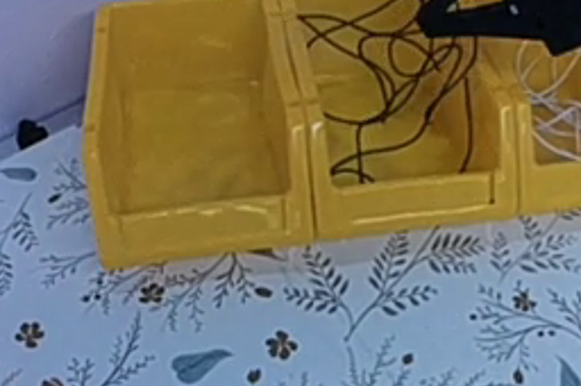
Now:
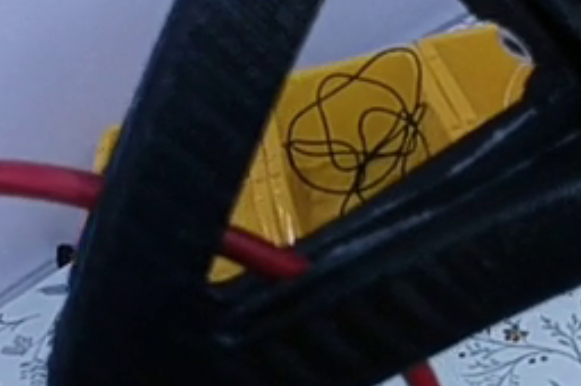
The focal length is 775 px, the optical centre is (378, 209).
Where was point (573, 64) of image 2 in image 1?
moved
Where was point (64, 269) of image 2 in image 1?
[31, 149]
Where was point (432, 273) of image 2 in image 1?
moved
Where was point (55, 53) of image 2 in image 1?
out of view
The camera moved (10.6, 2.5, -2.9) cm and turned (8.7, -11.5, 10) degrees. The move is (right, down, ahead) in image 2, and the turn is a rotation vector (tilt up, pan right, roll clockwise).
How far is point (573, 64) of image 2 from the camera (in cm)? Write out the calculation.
Same point in image 1: it moved, so can't triangulate
Depth by eye ≈ 7.7 cm
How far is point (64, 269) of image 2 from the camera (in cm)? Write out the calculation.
Same point in image 1: (31, 149)
Lens distortion: too large to triangulate
Depth by eye ≈ 55.2 cm
